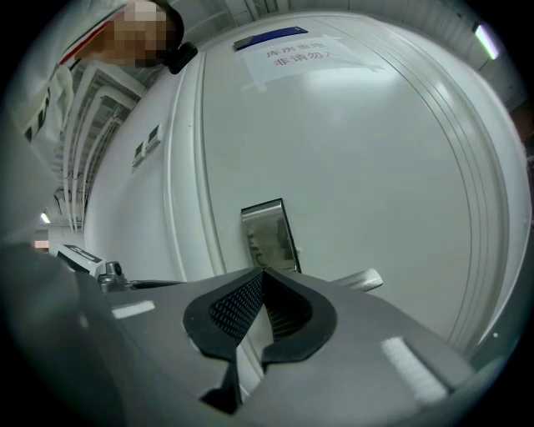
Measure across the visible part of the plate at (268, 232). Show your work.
True span ≈ 6.8 cm
Edges: (248, 245), (291, 234)
Apparent span = √((291 - 248)² + (245 - 234)²) = 44 px
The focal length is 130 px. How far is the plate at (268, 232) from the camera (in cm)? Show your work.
Depth = focal length × true span / apparent span = 130 × 6.8 / 44 = 20.1 cm
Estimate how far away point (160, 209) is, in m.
0.267
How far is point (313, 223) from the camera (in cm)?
17.7
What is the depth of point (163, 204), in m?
0.263
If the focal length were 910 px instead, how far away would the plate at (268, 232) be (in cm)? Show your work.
Depth = focal length × true span / apparent span = 910 × 6.8 / 44 = 140.6 cm
